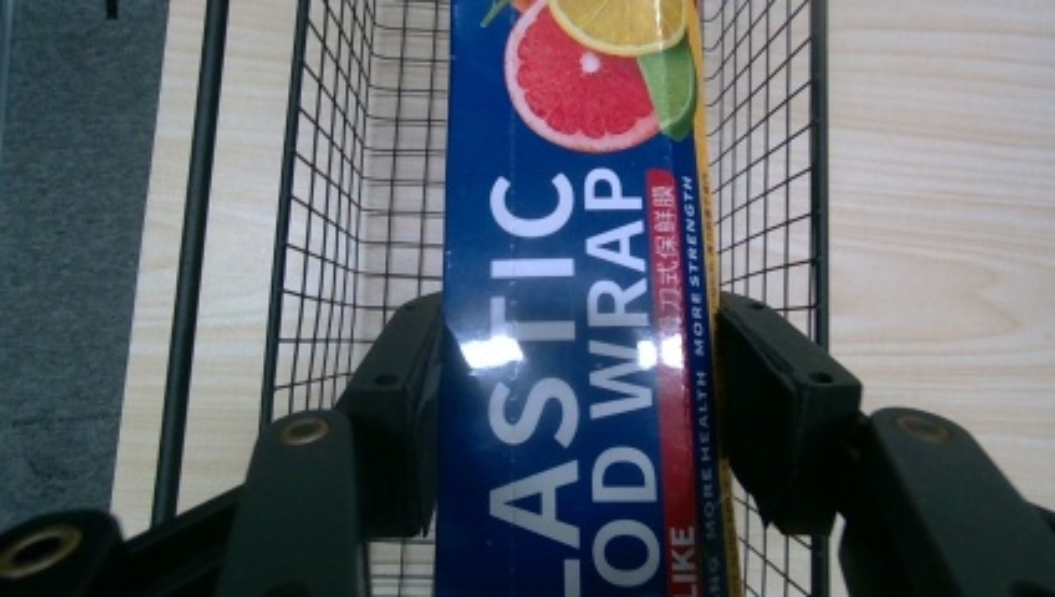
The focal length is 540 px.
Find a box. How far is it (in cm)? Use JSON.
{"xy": [583, 513], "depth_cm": 8.2}
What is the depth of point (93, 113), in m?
0.89
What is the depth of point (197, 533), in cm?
6.3
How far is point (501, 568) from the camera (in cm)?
8.1
